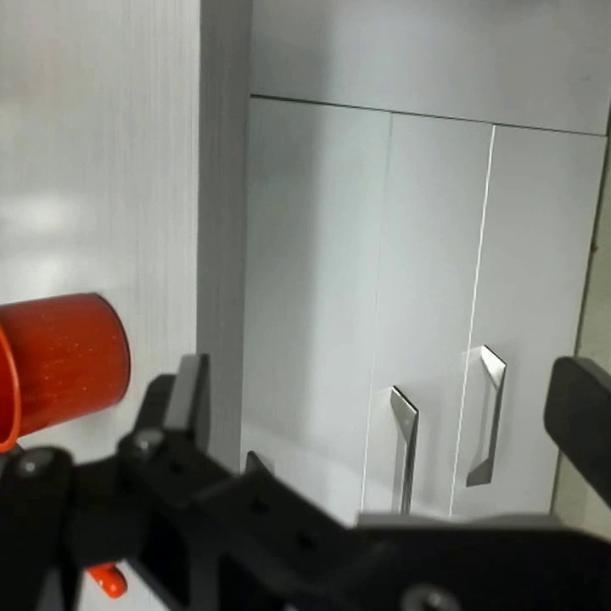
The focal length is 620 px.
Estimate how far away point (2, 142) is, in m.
0.475
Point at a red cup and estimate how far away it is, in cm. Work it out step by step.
Position in the image: (71, 360)
Edges: (15, 303), (66, 421)
Span in pixels = √((66 - 15)² + (421 - 303)²) = 129 px
Real span ≈ 7.6 cm
Distance = focal length × real span / span in pixels = 620 × 7.6 / 129 = 36.5 cm
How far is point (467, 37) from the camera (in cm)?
63.1
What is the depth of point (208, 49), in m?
0.322
